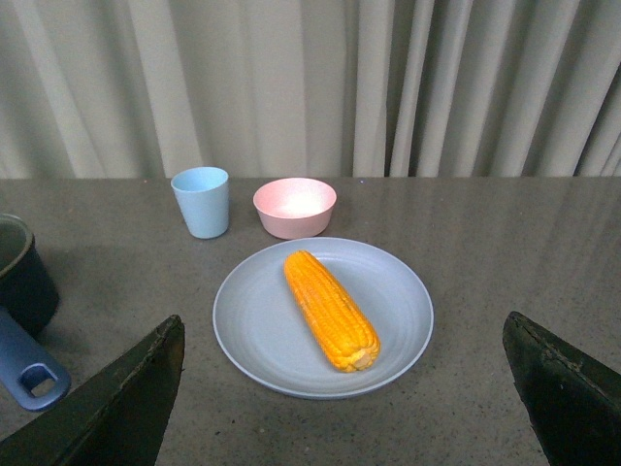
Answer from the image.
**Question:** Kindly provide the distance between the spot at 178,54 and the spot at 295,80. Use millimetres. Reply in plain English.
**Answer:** The Euclidean distance from the spot at 178,54 to the spot at 295,80 measures 187 millimeters.

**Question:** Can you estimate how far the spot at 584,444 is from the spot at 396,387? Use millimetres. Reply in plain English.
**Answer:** Straight-line distance, the spot at 396,387 to the spot at 584,444: 296 millimeters.

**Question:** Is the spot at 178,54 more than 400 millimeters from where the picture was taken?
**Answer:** Yes.

